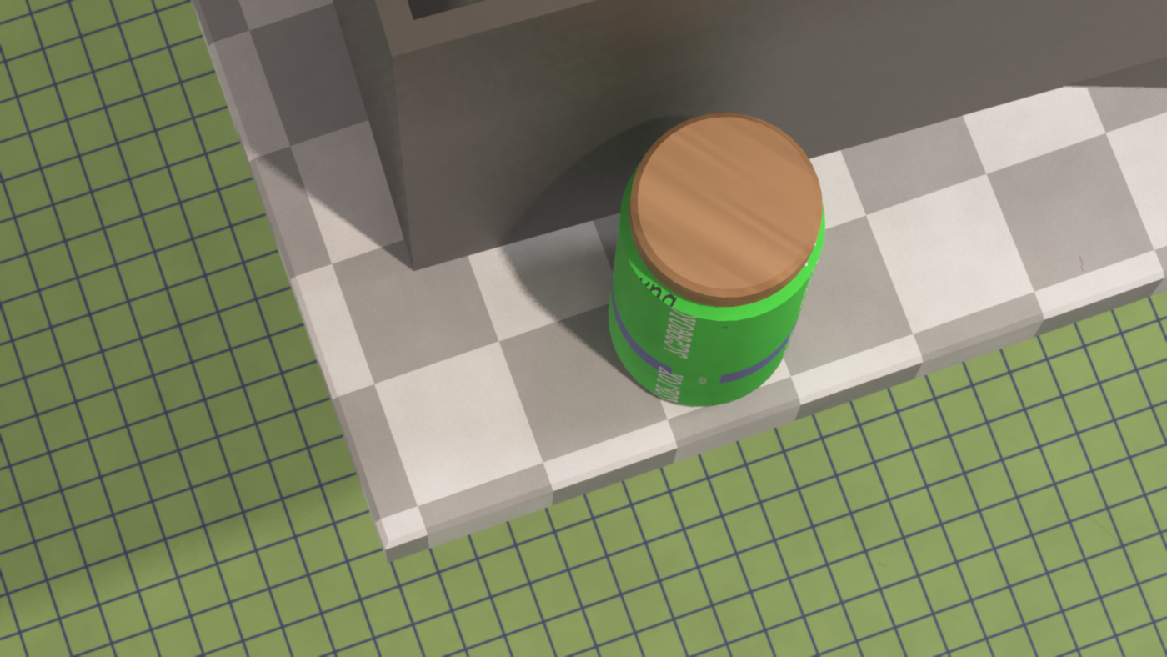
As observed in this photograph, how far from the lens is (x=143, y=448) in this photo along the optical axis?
2.044 metres

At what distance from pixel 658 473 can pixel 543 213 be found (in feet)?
3.202

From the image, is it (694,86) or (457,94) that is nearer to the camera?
(457,94)

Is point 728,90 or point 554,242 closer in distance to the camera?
point 728,90

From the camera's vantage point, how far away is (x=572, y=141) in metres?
1.014

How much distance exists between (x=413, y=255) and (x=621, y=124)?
0.106 metres

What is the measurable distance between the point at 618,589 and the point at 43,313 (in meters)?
0.401

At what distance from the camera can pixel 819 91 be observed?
41.02 inches

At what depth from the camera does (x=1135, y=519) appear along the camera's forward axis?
204.8 centimetres

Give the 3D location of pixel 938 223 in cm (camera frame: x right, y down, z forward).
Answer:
(12.0, -3.5, 111.1)

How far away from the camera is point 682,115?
3.354 feet

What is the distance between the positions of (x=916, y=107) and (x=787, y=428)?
3.191ft

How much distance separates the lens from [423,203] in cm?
103.0

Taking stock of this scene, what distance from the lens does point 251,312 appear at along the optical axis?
6.783 ft

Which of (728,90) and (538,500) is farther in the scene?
(538,500)

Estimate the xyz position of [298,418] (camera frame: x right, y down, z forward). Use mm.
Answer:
(-178, 56, 2051)

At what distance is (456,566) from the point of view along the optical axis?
203.0cm

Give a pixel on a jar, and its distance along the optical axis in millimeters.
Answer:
(713, 258), 961 millimeters
